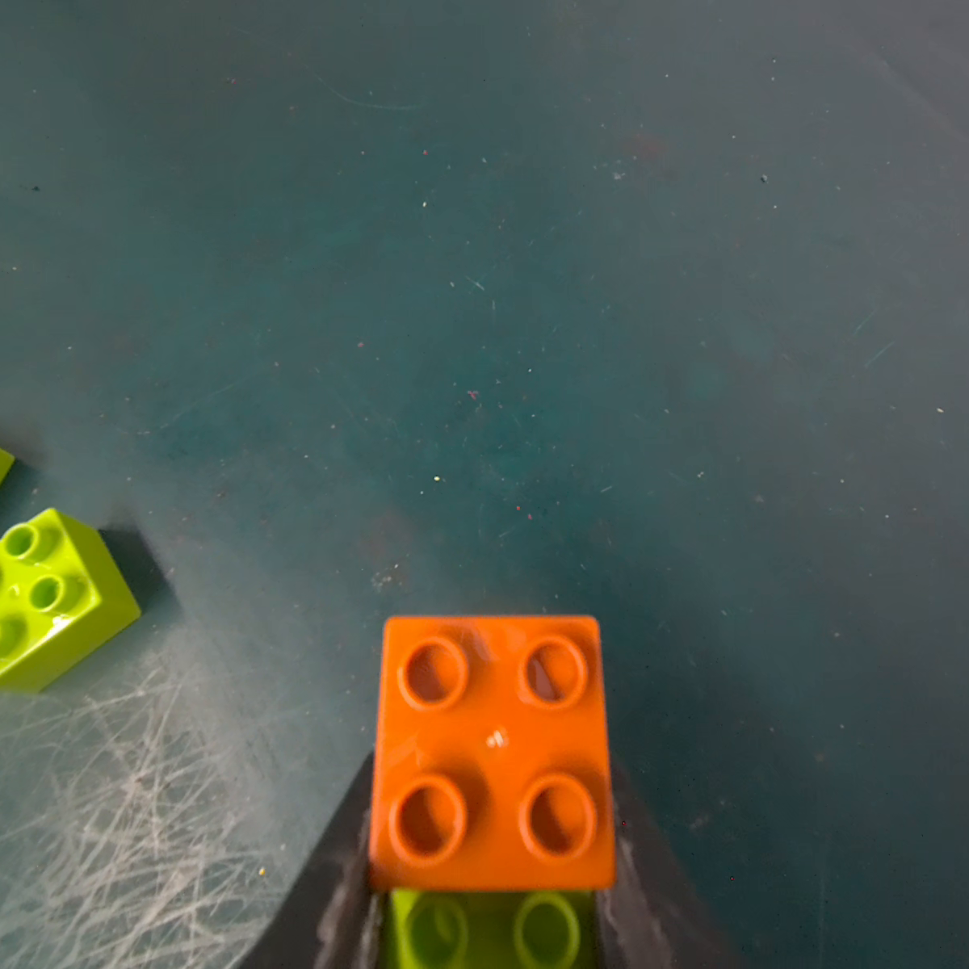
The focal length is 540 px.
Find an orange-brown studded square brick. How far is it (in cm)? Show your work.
Position in the image: (492, 802)
Edges: (375, 754), (608, 754)
Size in pixels = 608 - 375 = 233 px
True size ~ 2.9 cm
Distance from the camera = focal length * true size / size in pixels = 540 * 2.9 / 233 = 6.7 cm
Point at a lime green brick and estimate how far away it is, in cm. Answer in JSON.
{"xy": [35, 600], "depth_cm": 13.9}
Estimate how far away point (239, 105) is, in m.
0.251
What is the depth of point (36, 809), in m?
0.142
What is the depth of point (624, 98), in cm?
25.7
